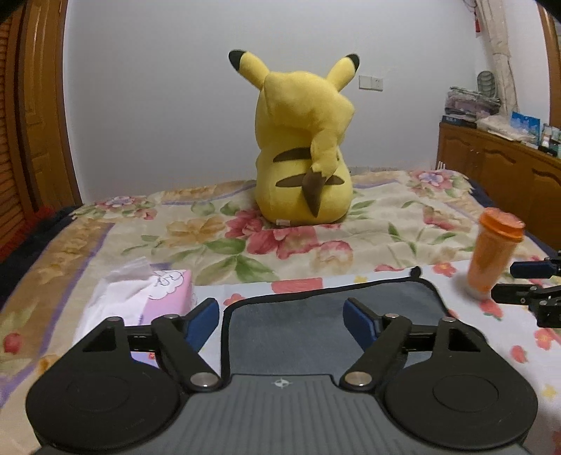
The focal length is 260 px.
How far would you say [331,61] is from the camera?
4.103 ft

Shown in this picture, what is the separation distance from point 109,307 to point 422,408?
283 mm

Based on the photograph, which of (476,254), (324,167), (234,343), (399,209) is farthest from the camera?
(399,209)

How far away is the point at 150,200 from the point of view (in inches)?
28.36

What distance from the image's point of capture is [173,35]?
102.6 cm

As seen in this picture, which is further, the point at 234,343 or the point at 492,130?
the point at 492,130

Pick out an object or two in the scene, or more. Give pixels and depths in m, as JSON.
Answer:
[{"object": "flowered bed", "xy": [210, 242], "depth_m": 0.524}, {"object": "plush", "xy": [303, 147], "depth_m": 0.527}, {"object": "orange cup", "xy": [495, 256], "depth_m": 0.285}, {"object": "tissue box", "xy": [154, 298], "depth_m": 0.259}, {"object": "towel", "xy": [315, 326], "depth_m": 0.295}]

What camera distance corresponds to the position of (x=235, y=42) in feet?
3.69

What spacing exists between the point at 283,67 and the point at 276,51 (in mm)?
114

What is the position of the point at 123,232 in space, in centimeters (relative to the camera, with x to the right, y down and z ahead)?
(-38.9, -2.3, 54.3)

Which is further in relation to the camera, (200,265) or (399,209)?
(399,209)

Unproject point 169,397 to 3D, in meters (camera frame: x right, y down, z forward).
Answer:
(-0.027, 0.037, 0.049)

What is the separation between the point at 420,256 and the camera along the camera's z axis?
46.6 cm

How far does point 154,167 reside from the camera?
140.6 centimetres

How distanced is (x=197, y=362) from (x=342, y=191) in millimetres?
541

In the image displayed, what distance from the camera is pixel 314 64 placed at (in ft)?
4.10

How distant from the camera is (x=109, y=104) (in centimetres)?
114.5

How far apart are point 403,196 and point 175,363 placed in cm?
79.1
